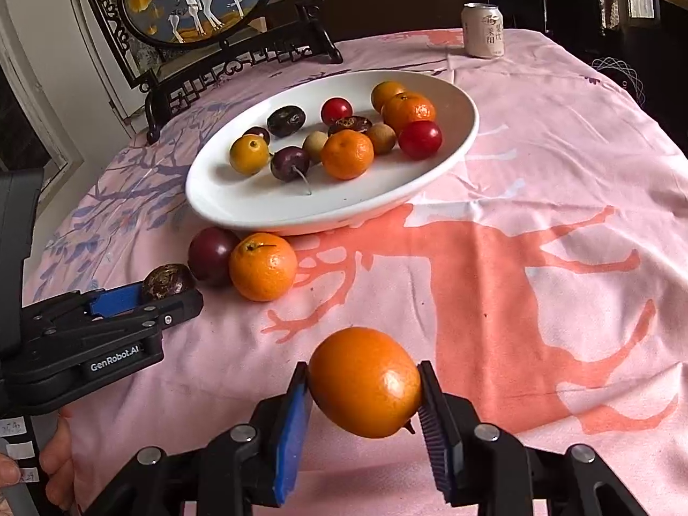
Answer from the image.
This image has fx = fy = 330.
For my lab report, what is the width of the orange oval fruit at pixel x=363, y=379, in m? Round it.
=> roughly 0.04 m
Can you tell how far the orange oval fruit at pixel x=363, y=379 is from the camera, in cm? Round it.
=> 10 cm from the camera.
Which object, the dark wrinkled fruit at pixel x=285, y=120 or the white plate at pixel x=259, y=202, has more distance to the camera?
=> The dark wrinkled fruit, I'd say.
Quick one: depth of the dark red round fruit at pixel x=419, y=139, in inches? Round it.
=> I'd estimate 9 in.
